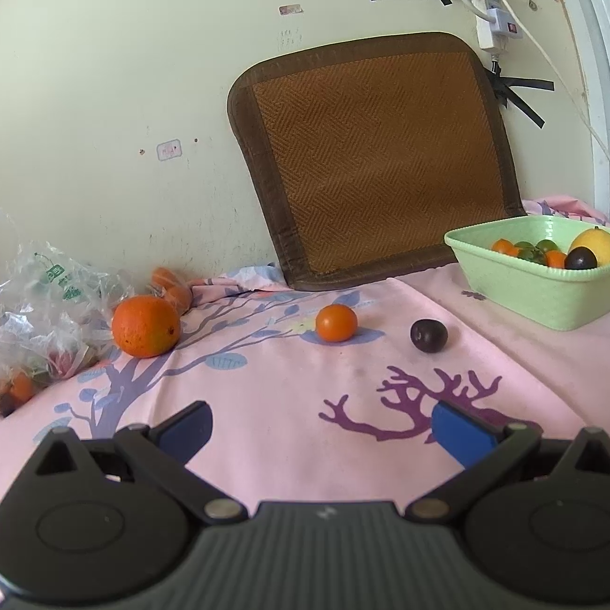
Input: If the dark plum rolls and bumps the small orange fruit @ column 336, row 322, does the small orange fruit @ column 336, row 322 get pushed right or left as the camera sees it?
Output: left
Input: To crop away whatever lies beyond the small orange fruit @ column 336, row 322, on the side opposite the dark plum, which edge of the image would you trim, right or left?
Output: left
